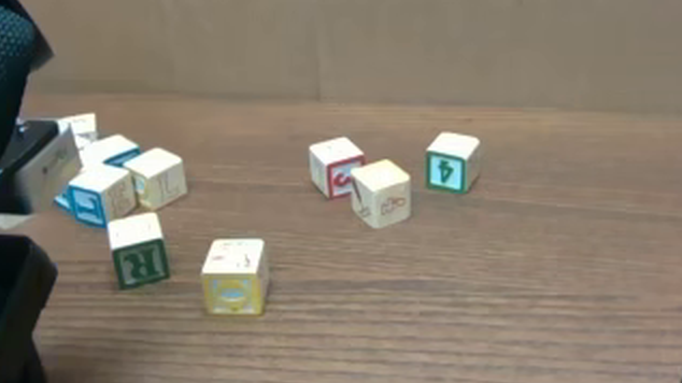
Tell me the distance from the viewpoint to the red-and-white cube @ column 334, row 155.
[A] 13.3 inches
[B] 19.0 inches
B
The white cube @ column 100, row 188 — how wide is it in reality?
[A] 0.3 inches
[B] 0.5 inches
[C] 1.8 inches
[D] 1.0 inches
C
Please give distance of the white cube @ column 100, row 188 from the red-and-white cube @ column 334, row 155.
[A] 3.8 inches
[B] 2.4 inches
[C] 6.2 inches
C
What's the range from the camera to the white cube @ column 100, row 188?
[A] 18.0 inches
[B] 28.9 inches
A
